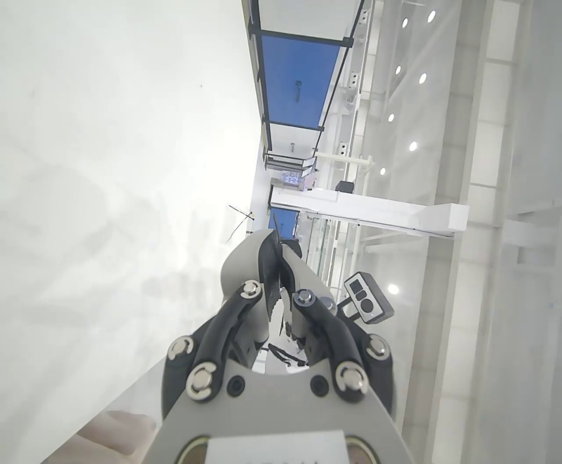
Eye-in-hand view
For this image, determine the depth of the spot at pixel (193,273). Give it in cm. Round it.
~32 centimeters
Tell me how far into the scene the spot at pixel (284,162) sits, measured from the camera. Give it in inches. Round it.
~170 inches
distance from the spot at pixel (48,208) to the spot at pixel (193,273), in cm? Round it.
~22 centimeters
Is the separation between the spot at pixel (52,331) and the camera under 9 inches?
Yes
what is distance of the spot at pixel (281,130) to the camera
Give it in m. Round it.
~3.46 meters
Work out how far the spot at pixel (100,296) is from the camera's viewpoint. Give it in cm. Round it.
~15 centimeters
